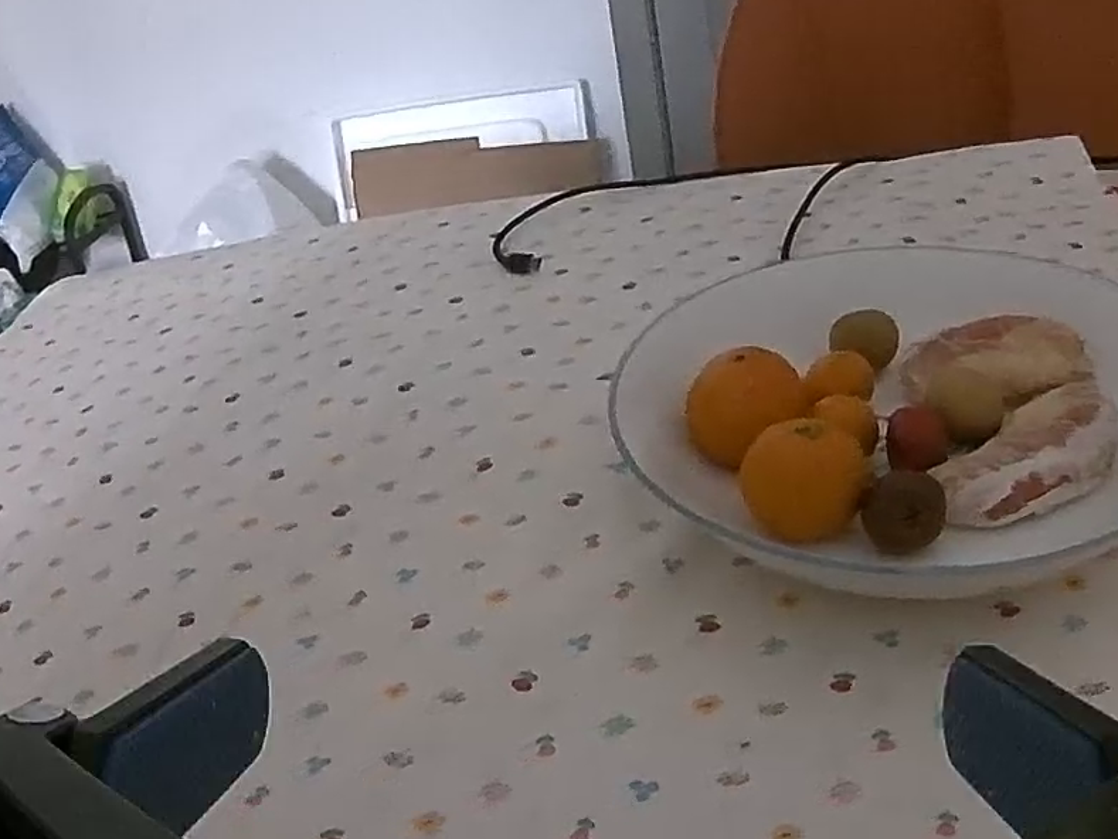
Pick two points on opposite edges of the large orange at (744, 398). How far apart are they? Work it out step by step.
Actual span ≈ 4.0 cm
Endpoints: (692, 440), (788, 363)
Span in the image = √((788 - 692)² + (440 - 363)²) = 123 px
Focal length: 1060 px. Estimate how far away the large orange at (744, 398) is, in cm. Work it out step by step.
Depth = focal length · actual span / span in the image = 1060 · 4.0 / 123 = 34.5 cm
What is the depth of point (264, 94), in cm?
177.0
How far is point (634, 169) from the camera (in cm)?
178.5
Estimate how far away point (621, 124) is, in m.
1.765
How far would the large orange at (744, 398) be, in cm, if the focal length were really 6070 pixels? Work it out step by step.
Depth = focal length · actual span / span in the image = 6070 · 4.0 / 123 = 197.4 cm
